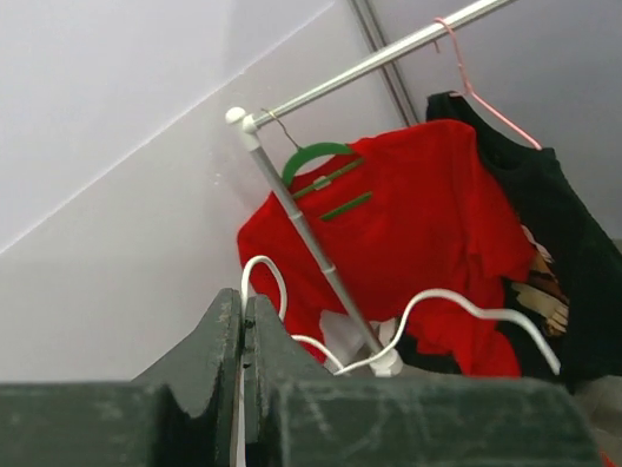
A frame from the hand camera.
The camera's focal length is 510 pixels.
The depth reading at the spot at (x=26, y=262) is 0.66 m.
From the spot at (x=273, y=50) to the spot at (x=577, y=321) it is 0.62 m.
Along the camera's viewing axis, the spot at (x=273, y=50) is 0.89 m out.
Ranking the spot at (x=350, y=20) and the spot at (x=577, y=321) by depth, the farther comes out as the spot at (x=350, y=20).
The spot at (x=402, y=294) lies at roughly 0.94 m from the camera.
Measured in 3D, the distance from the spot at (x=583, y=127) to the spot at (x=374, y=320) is 0.49 m.
